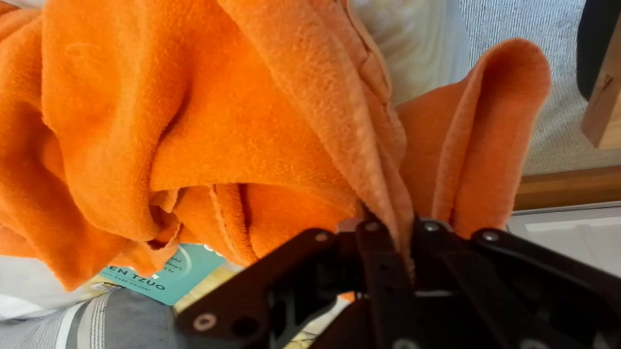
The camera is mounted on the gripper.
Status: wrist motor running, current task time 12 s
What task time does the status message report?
12 s

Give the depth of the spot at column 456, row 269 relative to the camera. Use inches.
3.8 in

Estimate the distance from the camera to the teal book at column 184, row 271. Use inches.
19.6 in

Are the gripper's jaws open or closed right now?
The gripper looks closed, pinching a fold of fabric.

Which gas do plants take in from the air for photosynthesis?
Carbon dioxide

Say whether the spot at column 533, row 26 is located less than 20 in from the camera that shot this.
Nope

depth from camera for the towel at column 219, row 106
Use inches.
6.8 in

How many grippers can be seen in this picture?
There is one gripper in view.

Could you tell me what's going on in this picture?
A black gripper is holding a bunched-up orange cloth, with a teal printed item and grey striped fabric partly visible beneath and beside it.

